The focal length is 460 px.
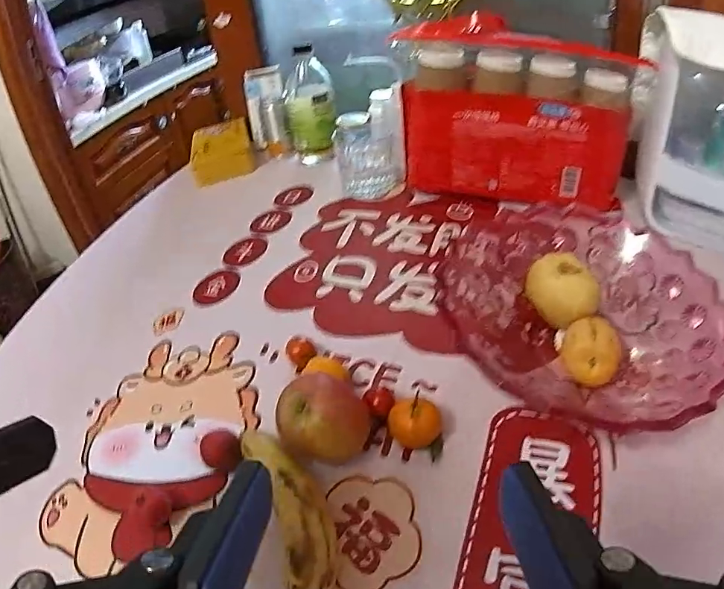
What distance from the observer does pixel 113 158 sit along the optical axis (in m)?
1.368

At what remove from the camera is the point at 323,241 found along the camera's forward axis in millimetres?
544

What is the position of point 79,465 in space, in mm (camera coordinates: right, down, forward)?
(-264, 148, 339)

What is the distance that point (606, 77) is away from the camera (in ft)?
1.459

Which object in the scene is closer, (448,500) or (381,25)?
(448,500)

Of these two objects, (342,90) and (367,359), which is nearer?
(367,359)

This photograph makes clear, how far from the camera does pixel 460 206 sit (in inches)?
22.52

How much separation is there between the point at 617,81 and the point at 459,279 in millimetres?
336

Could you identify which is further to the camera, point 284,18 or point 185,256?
point 284,18

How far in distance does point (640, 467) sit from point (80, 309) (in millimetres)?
640

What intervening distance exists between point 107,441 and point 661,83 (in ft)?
2.310

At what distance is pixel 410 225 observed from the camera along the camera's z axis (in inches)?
21.62

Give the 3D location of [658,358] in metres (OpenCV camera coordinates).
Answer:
(0.264, 0.050, 0.342)

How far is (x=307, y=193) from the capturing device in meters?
0.640

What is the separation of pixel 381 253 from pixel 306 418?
0.259 meters

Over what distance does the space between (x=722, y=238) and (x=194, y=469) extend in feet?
2.162

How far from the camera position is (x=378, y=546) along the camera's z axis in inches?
10.67

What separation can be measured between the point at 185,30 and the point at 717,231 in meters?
2.114

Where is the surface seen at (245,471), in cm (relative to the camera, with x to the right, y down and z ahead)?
(-3.0, 4.4, 10.6)

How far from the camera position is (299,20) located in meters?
0.684

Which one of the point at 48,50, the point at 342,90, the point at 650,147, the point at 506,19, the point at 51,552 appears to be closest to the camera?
the point at 51,552

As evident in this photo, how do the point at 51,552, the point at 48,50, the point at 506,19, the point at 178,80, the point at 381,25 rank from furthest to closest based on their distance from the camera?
1. the point at 178,80
2. the point at 48,50
3. the point at 381,25
4. the point at 506,19
5. the point at 51,552

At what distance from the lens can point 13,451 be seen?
98 millimetres
